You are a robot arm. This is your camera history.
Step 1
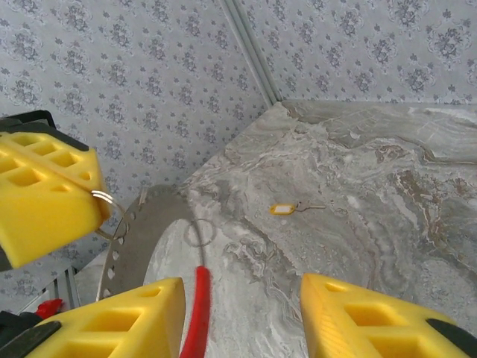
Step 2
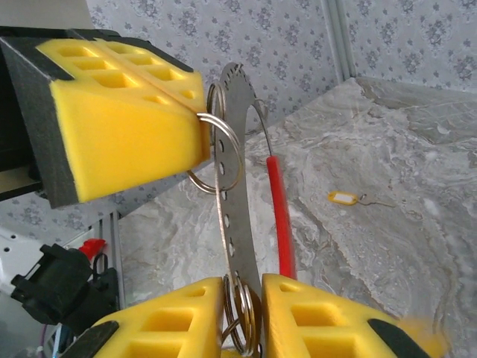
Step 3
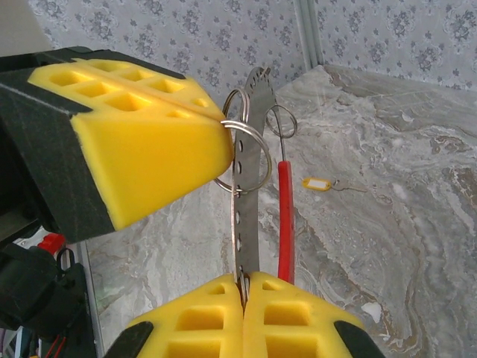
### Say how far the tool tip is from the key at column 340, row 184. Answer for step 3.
Approx. 394 mm.

